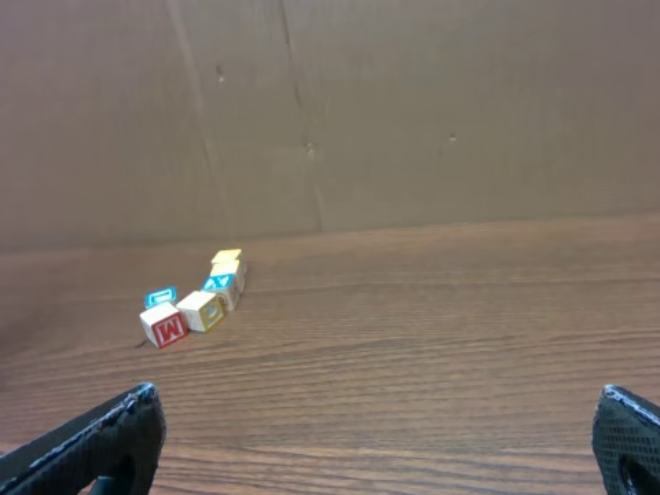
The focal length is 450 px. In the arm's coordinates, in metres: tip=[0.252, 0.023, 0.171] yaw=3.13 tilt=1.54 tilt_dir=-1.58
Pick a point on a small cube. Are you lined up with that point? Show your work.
Small cube: at (164, 322)
Going straight down, the gripper lands: below the image
Error right in the image ~ -0.231 m
Error up in the image ~ 0.285 m
Image right, in the arm's axes = (cos(yaw), sin(yaw)) = (cos(3.13), sin(3.13)) = (-1.000, 0.012)
Image up, in the arm's axes = (-sin(yaw), cos(yaw)) = (-0.012, -1.000)
Move = error right * image right + error up * image up = -0.231 * (-1.000, 0.012) + 0.285 * (-0.012, -1.000) = (0.228, -0.288) m
Goal = tip + move = (0.252, 0.023) + (0.228, -0.288) = (0.480, -0.265) m
Length of the move = sqrt(0.228**2 + (-0.288)**2) = 0.367 m
Lined up (within 0.02 m)? 0.367 >= 0.02, so no
